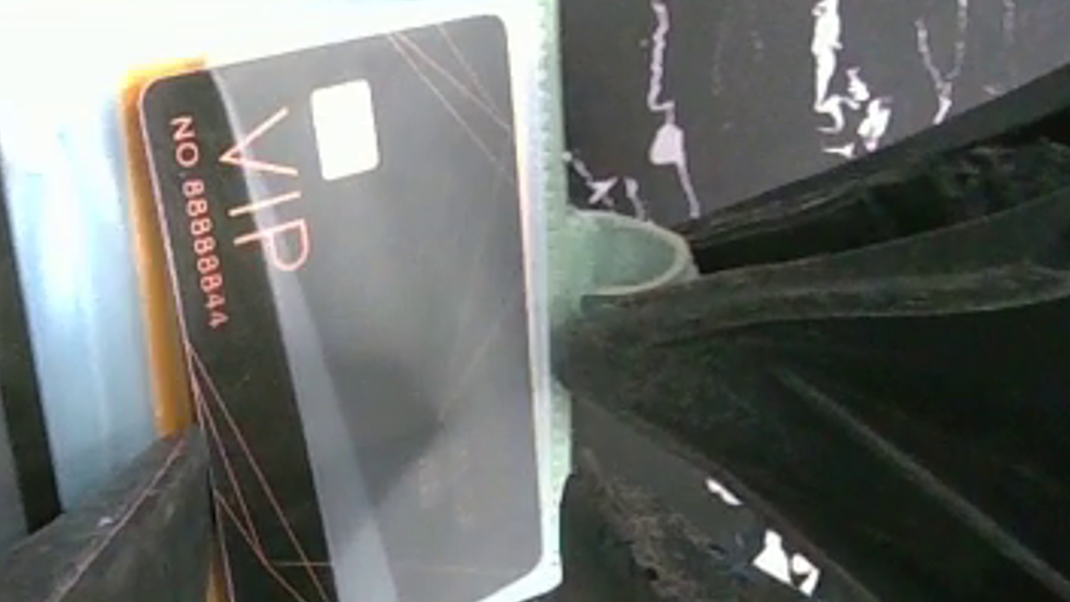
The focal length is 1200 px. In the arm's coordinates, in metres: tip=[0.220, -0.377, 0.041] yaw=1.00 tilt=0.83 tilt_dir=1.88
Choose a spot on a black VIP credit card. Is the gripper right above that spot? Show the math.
Black VIP credit card: at (341, 205)
Where the gripper would land: (336, 452)
Gap right in the picture ≈ 0.001 m
Gap up in the picture ≈ 0.033 m
Picture right, in the arm's axes = (cos(yaw), sin(yaw)) = (cos(1.00), sin(1.00)) = (0.540, 0.841)
Picture up, in the arm's axes = (-sin(yaw), cos(yaw)) = (-0.841, 0.540)
Move = gap right × picture right + gap up × picture up = 0.001 × (0.540, 0.841) + 0.033 × (-0.841, 0.540) = (-0.027, 0.019) m
Goal = tip + move = (0.220, -0.377) + (-0.027, 0.019) = (0.193, -0.358) m
Distance to move = √((-0.027)² + 0.019²) = 0.033 m
Lined up (within 0.02 m)? 0.033 ≥ 0.02, so no
